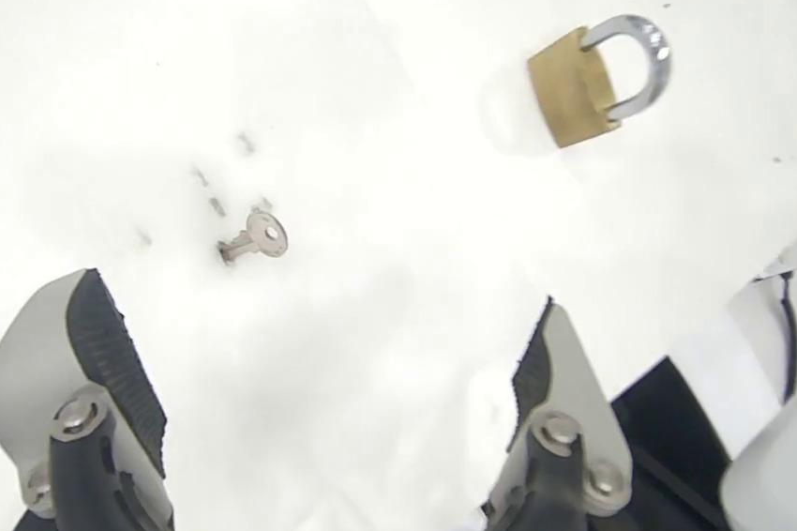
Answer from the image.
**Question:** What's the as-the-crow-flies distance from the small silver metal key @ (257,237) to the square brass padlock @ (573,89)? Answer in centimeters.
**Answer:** Straight line: 15.0 centimeters.

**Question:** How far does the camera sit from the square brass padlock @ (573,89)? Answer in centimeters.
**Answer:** About 18.9 centimeters from the camera.

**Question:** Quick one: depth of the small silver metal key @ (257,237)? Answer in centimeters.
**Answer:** Roughly 19.0 centimeters.

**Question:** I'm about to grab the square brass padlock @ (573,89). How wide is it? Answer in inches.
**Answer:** 2.3 inches

